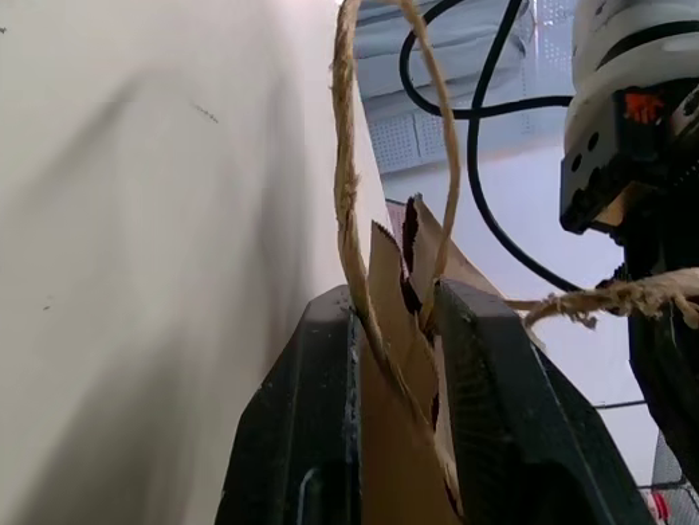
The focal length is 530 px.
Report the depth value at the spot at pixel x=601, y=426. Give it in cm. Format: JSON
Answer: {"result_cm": 6.5}
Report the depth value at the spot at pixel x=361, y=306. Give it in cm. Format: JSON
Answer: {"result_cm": 9.2}
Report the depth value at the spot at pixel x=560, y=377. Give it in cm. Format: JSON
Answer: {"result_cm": 7.0}
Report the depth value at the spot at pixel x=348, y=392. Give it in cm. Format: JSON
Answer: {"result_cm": 6.7}
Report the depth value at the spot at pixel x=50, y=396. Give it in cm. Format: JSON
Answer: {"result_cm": 7.9}
